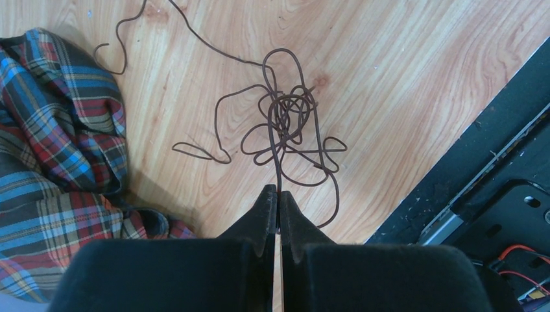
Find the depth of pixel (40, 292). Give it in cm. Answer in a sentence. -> From the lens, pixel (40, 292) is about 26.6cm away.
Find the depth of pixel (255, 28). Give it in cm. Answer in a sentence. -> From the lens, pixel (255, 28) is about 23.7cm away.
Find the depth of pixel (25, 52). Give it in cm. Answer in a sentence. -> From the lens, pixel (25, 52) is about 28.4cm away.
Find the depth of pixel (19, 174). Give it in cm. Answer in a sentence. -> From the lens, pixel (19, 174) is about 24.7cm away.
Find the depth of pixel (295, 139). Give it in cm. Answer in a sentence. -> From the lens, pixel (295, 139) is about 25.7cm away.
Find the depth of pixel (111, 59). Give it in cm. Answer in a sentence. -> From the lens, pixel (111, 59) is about 29.2cm away.
